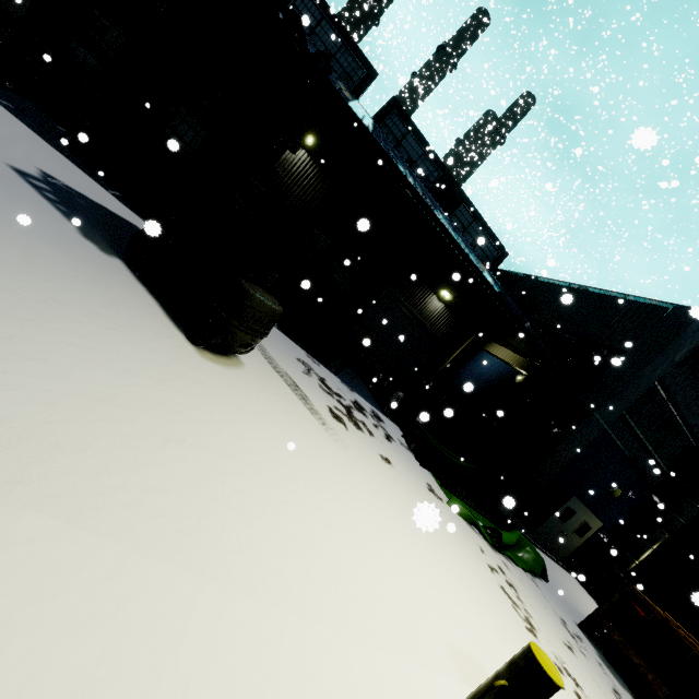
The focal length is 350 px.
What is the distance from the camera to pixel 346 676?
2.37m

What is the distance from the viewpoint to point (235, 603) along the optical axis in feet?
7.18

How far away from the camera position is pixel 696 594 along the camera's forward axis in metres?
3.46

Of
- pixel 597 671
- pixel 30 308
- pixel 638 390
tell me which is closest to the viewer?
pixel 30 308

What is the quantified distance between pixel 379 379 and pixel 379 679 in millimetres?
13733

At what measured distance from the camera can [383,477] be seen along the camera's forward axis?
22.3 feet

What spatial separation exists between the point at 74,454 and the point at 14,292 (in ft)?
6.22

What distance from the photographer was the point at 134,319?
438 cm

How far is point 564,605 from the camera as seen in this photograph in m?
9.74

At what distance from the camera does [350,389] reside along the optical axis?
11258 millimetres

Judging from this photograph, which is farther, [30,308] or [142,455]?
[30,308]

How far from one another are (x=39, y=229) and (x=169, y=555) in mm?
4463

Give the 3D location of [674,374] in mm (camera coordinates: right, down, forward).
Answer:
(12079, 914, 12992)

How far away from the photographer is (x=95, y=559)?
1.80 meters

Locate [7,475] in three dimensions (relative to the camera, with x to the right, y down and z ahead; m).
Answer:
(-1.89, 0.70, 1.93)

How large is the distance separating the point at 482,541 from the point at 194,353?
26.4 ft

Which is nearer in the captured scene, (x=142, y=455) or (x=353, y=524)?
(x=142, y=455)

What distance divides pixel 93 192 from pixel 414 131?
1563 cm

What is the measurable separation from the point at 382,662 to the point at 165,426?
105 inches

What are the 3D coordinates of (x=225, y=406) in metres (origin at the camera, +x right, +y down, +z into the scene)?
(-1.54, 0.71, 4.35)

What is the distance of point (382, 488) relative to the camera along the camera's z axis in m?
6.25

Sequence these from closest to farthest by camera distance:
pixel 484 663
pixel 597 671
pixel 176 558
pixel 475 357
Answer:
1. pixel 176 558
2. pixel 484 663
3. pixel 597 671
4. pixel 475 357

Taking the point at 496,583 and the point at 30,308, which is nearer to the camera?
the point at 30,308
